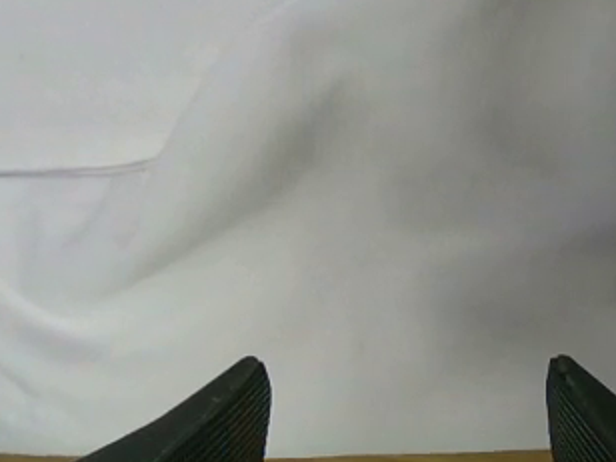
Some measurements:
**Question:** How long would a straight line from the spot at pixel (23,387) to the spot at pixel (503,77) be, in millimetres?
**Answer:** Around 226 mm.

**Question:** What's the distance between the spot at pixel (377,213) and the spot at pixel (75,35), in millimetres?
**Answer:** Approximately 88 mm.

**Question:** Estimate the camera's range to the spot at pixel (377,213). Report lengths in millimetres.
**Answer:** 181 mm.

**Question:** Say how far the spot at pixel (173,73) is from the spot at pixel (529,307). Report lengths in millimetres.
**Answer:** About 100 mm apart.

